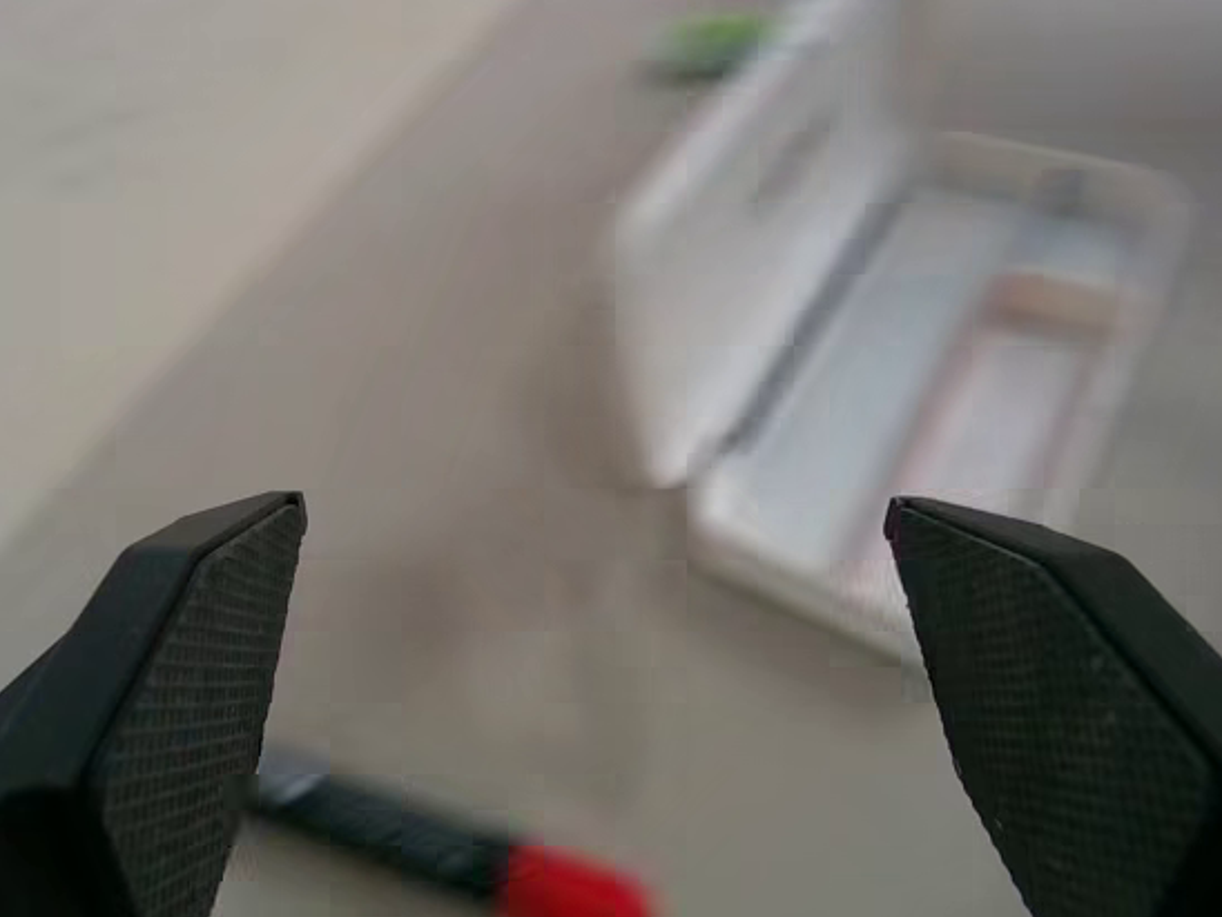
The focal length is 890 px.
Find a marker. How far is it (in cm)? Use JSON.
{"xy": [551, 889], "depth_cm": 19.7}
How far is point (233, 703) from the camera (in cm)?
7.9
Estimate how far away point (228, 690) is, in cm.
7.7
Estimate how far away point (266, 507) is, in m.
0.093
